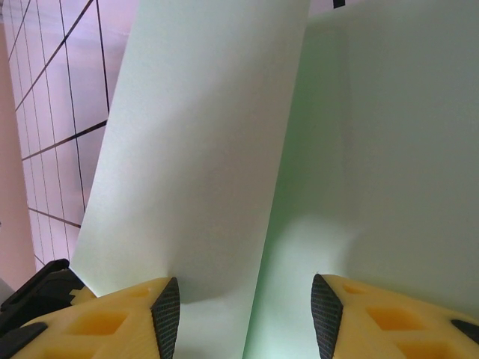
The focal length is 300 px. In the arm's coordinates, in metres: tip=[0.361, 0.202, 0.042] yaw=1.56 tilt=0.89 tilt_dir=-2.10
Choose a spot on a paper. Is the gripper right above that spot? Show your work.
Paper: at (183, 188)
Going straight down, the gripper lands at: (303, 267)
Offset right in the picture ≈ -0.021 m
Offset up in the picture ≈ 0.033 m
Picture right, in the arm's axes = (cos(yaw), sin(yaw)) = (cos(1.56), sin(1.56)) = (0.011, 1.000)
Picture up, in the arm's axes = (-sin(yaw), cos(yaw)) = (-1.000, 0.011)
Move = offset right × picture right + offset up × picture up = -0.021 × (0.011, 1.000) + 0.033 × (-1.000, 0.011) = (-0.033, -0.021) m
New position = tip + move = (0.361, 0.202) + (-0.033, -0.021) = (0.328, 0.181) m
Length of the move = √((-0.033)² + (-0.021)²) = 0.039 m
Lined up (within 0.02 m)? 0.039 ≥ 0.02, so no
